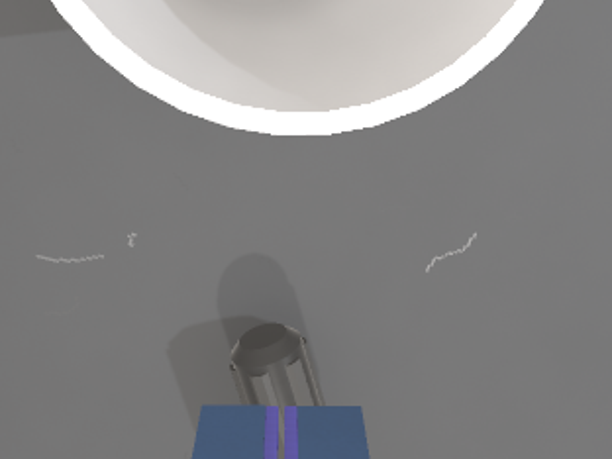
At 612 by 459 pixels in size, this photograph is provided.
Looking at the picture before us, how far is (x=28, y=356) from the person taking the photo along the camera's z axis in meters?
0.20

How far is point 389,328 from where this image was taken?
21.3 centimetres

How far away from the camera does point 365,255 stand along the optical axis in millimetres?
205

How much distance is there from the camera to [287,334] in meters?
0.20

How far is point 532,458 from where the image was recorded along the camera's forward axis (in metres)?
0.23

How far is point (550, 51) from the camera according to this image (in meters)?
0.19

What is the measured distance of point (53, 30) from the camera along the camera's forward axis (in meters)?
0.18

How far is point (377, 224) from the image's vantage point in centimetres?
20.3

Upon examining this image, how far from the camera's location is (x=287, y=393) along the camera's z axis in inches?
7.62
